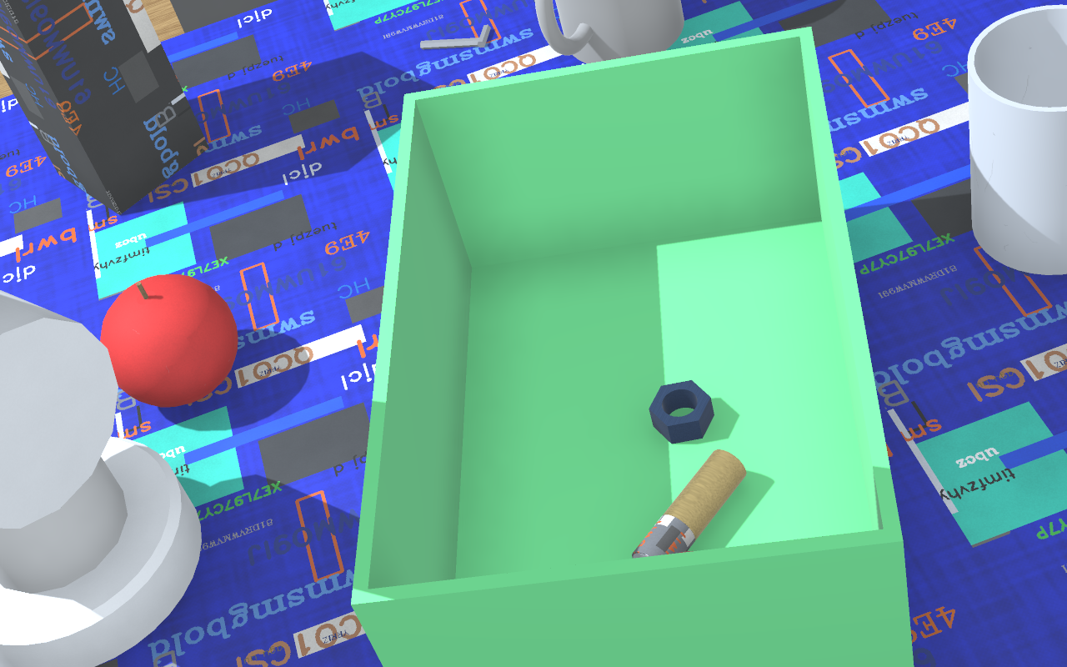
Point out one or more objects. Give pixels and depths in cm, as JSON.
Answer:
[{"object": "battery", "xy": [693, 506], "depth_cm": 72.0}]

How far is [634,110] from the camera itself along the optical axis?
803 mm

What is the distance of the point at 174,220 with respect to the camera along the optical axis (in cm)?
97.0

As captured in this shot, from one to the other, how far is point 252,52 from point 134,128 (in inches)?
5.37

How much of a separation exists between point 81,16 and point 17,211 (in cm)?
15.8

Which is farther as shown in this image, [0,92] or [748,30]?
[0,92]

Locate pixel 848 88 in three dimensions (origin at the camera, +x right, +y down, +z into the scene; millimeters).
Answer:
(178, -138, 921)

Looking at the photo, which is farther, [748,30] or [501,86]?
[748,30]

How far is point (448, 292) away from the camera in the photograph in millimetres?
815

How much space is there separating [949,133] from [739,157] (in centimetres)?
13.3

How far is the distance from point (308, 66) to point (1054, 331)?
20.11 inches

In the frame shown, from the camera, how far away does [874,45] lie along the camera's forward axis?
94.2cm

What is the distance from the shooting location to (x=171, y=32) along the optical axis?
273.9 cm

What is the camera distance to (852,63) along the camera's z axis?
36.83 inches

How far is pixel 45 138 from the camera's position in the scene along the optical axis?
993 mm

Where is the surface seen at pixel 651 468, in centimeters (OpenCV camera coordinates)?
(5.5, 6.3, 76.2)

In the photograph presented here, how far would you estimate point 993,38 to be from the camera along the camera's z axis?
77.3 centimetres

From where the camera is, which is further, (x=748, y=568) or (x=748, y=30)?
(x=748, y=30)
